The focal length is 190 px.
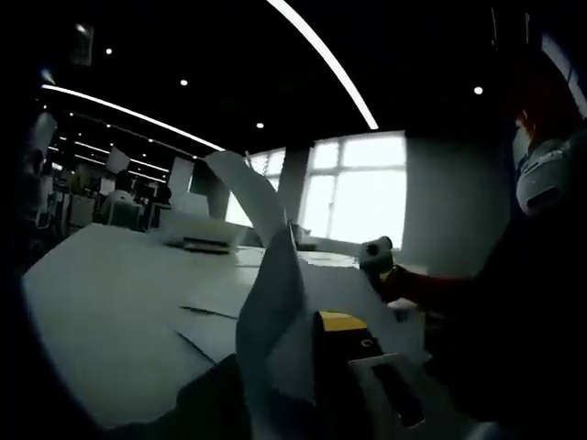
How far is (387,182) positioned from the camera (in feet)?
8.610

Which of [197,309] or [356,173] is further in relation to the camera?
[356,173]

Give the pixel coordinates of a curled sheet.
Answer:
(266, 275)

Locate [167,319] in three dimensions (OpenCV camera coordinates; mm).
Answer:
(-179, 125, 171)

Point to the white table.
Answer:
(101,293)

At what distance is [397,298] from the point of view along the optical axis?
0.398 meters

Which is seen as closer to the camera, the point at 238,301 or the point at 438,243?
the point at 238,301

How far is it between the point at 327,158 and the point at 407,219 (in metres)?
1.782

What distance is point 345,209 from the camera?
2954mm

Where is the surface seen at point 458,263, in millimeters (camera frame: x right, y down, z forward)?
(1851, 533, 1831)

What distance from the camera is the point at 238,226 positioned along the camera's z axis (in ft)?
3.031

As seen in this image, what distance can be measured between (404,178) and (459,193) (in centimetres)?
84.5

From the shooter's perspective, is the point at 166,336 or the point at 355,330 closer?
the point at 355,330

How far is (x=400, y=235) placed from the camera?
7.815 feet

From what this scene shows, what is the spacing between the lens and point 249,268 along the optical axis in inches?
25.24

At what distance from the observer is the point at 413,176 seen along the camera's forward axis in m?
2.392

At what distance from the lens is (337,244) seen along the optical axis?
114.58 inches

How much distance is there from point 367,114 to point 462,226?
192.8 centimetres

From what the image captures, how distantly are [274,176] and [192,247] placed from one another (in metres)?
3.439
